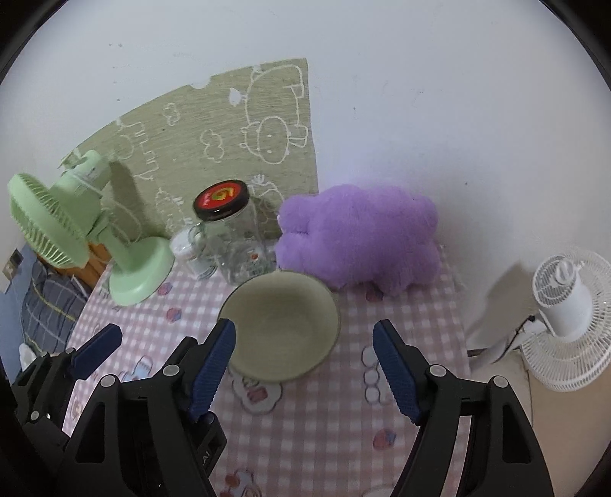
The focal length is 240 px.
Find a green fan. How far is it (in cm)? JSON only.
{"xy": [143, 261], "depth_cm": 38.2}
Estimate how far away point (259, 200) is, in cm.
35.8
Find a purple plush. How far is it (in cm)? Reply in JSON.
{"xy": [344, 235], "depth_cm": 27.5}
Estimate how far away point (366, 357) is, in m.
0.252
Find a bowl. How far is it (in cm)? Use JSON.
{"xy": [285, 314], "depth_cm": 26.5}
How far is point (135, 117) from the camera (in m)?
0.249
